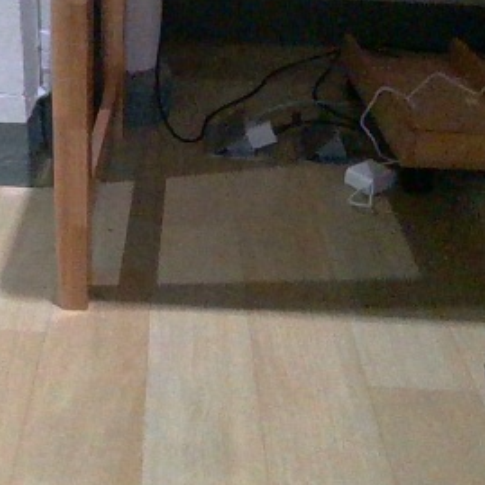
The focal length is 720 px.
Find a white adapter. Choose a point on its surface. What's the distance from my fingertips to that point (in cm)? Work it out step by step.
Where the fingertips would meet: at (201, 347), depth ≈ 10.2 cm
White adapter: at (368, 177), depth ≈ 113.0 cm
Ahead = object depth − fingertip depth = 113.0 − 10.2 = 102.8 cm
Right of the fingertips ≈ 35.4 cm
Down from the fingertips ≈ -5.0 cm
Straight-line distance = √(ahead² + right² + down²) = √(102.8² + 35.4² + (-5.0)²) = 108.8 cm
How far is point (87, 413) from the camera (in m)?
0.74
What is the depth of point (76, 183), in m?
0.80
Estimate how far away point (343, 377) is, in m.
0.80
